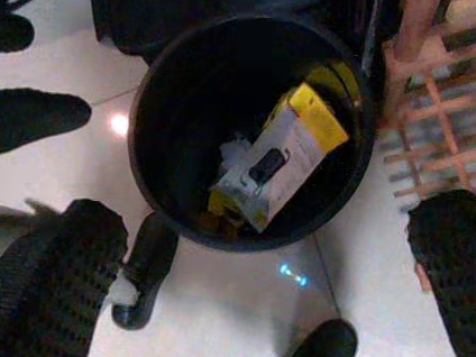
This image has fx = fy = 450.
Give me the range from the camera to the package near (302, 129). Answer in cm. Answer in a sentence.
Seen from the camera, the package near (302, 129) lies at a depth of 56.8 centimeters.
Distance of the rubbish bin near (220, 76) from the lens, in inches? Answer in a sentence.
The rubbish bin near (220, 76) appears at a camera distance of 21.9 inches.
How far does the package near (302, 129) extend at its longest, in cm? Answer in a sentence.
From one end to the other, the package near (302, 129) is roughly 18.4 centimeters.
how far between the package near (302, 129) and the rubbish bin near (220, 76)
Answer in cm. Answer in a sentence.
The estimated distance from the rubbish bin near (220, 76) to the package near (302, 129) is 12.2 centimeters.
